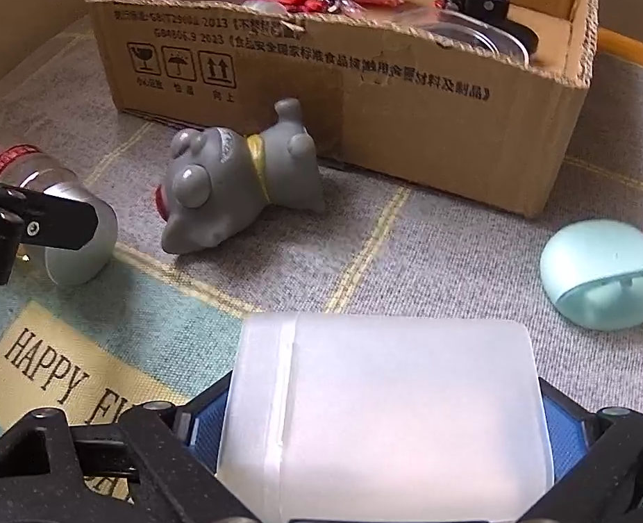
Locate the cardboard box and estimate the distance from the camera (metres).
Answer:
(407,92), 0.202 metres

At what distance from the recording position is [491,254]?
21.6 centimetres

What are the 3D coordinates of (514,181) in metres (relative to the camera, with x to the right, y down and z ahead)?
(0.083, -0.035, 0.212)

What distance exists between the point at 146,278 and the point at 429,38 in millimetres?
151

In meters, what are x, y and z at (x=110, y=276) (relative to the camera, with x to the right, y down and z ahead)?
(-0.094, 0.006, 0.216)

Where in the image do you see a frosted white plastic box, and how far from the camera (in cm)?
(400, 439), 10.2 cm

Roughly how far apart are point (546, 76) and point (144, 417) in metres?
0.171

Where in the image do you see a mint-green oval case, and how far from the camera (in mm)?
[605,272], 182 mm

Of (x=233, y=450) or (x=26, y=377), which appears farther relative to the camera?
(x=26, y=377)

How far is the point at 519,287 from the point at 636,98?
0.210 meters

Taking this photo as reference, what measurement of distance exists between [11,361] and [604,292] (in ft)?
0.808

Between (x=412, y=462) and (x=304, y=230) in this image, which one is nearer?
(x=412, y=462)

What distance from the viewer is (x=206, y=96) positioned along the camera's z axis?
0.830 feet

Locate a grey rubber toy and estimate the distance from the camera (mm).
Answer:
[240,182], 204 mm

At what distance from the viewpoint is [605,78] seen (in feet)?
1.036

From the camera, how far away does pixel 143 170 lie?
25.8 cm

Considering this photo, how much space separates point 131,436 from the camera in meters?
0.083

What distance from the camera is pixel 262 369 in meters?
0.113

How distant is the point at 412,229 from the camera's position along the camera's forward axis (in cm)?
22.6

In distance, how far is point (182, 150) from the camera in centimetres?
21.3

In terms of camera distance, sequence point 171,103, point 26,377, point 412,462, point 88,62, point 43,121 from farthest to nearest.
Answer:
point 88,62, point 43,121, point 171,103, point 26,377, point 412,462
